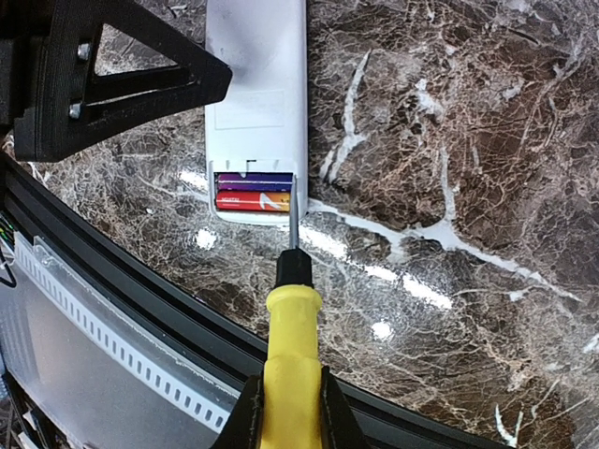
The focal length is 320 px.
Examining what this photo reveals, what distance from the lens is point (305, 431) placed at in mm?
70

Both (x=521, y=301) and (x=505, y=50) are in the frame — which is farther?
(x=521, y=301)

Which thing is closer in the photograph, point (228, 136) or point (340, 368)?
point (228, 136)

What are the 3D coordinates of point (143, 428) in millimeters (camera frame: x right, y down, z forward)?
(-164, 227, 282)

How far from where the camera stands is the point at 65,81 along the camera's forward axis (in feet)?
0.262

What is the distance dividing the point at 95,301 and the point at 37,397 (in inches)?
16.37

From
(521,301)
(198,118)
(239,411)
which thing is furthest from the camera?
(198,118)

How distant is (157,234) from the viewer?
209mm

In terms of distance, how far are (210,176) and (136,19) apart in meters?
0.095

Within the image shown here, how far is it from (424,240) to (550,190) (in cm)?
7.6

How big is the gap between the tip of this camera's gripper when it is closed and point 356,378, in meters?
0.111

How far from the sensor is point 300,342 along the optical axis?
90mm

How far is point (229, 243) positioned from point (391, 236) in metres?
0.094

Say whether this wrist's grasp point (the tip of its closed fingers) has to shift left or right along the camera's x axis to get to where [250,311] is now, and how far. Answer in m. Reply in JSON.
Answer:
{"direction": "left", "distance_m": 0.026}

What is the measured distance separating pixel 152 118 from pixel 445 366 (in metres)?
0.202

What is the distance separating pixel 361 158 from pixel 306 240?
0.176 feet

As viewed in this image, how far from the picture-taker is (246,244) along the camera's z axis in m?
0.188

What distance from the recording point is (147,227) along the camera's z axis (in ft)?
0.690

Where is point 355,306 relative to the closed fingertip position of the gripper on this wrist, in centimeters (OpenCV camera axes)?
(3.6, -0.6, 8.2)

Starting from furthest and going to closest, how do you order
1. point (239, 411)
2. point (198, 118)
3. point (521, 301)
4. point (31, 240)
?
point (31, 240)
point (198, 118)
point (521, 301)
point (239, 411)

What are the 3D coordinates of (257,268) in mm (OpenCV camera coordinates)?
(-20, 26, 189)

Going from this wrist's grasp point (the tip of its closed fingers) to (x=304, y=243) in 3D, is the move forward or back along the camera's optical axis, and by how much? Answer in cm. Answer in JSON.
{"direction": "forward", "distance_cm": 8.3}

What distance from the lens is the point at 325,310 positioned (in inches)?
7.15

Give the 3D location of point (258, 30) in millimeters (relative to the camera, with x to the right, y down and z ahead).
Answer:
(-16, -96, 138)

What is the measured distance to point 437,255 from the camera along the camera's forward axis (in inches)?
6.09

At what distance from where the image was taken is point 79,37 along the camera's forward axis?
74 millimetres

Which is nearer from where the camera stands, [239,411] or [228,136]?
[239,411]
